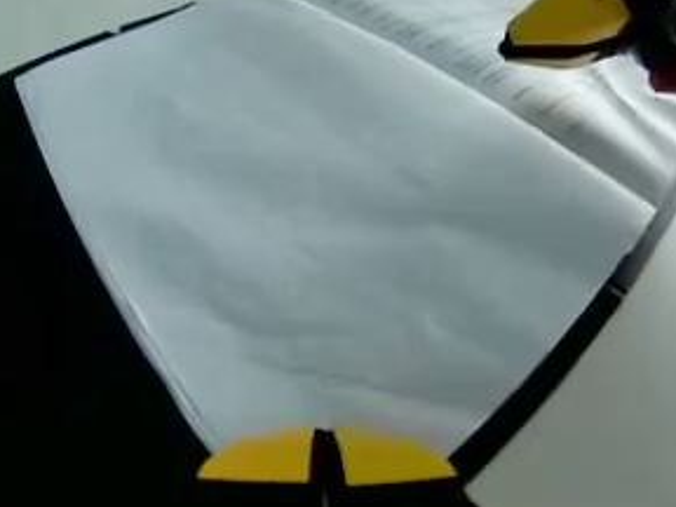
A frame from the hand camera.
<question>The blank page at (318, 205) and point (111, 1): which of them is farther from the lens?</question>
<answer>Point (111, 1).</answer>
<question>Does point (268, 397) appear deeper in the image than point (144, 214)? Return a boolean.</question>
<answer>False</answer>
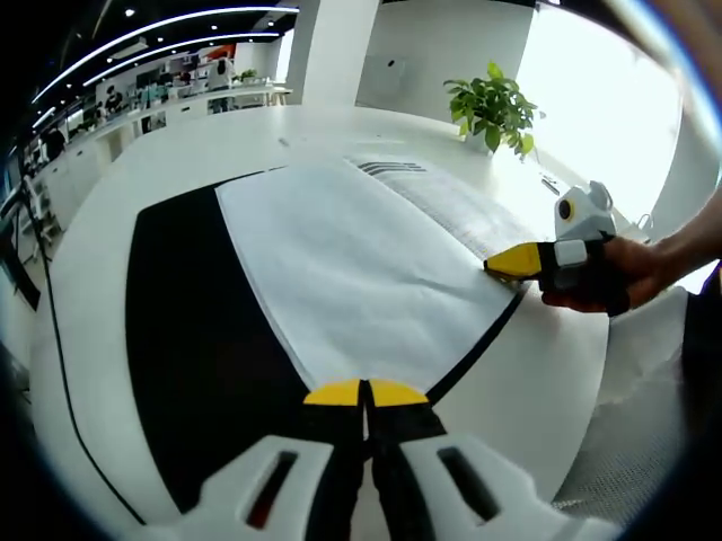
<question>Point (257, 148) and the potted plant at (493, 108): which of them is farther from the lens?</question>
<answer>The potted plant at (493, 108).</answer>
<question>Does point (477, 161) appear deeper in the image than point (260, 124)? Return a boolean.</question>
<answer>True</answer>
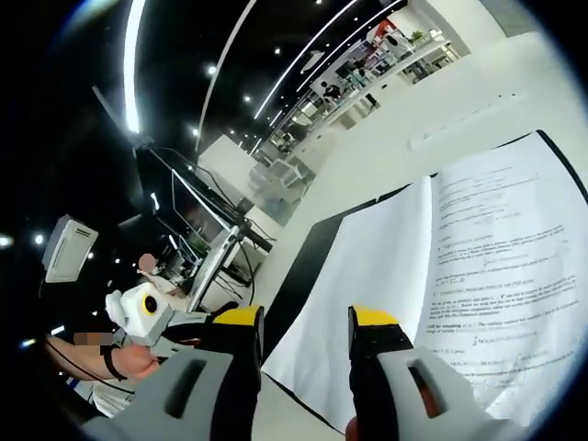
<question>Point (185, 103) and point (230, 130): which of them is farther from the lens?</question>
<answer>Point (230, 130).</answer>
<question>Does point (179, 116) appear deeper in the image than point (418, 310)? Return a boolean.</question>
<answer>True</answer>
